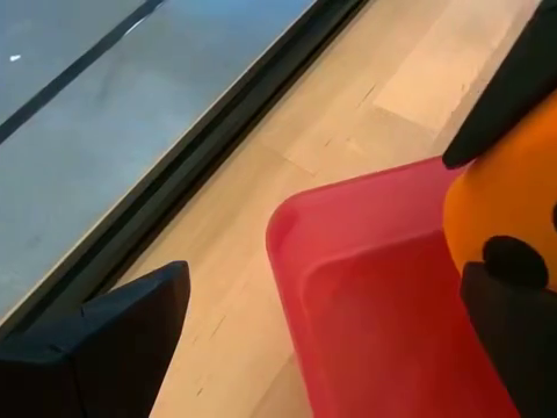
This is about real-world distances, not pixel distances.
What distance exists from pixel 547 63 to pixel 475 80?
202mm

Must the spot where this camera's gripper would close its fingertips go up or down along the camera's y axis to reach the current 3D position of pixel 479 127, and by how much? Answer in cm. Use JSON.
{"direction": "up", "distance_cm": 4.1}

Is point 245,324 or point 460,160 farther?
point 245,324

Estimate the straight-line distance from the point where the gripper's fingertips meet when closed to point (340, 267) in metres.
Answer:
0.10

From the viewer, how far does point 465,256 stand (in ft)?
0.35

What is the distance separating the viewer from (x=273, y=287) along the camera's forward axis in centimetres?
20.6

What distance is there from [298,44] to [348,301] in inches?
7.23

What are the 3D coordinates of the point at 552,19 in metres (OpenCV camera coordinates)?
(0.060, -0.041, 0.080)

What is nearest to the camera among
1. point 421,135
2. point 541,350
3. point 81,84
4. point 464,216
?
point 541,350

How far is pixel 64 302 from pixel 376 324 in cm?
16.3

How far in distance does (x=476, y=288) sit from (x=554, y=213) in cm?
2.8

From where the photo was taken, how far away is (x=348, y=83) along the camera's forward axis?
26.8cm

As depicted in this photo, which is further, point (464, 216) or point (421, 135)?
point (421, 135)

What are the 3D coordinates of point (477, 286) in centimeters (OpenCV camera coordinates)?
(5.3, 2.1, 9.8)

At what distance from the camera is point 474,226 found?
0.339 feet

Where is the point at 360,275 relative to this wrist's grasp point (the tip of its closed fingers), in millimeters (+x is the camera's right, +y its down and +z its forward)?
(32, 16, 93)

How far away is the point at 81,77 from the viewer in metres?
1.34

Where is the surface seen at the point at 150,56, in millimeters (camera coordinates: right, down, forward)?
(-457, -545, 1352)

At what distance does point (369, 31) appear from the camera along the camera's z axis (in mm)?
290

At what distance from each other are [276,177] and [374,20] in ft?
0.53

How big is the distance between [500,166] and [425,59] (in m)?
0.21

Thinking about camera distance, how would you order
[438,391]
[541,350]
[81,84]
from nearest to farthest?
[541,350]
[438,391]
[81,84]

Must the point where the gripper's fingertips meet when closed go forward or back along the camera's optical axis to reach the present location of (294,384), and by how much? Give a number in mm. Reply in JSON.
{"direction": "forward", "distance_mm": 73}

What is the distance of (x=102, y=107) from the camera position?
126.2 cm

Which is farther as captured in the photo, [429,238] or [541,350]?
[429,238]

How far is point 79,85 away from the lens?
1.32m

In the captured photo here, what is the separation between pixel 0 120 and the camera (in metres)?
1.27
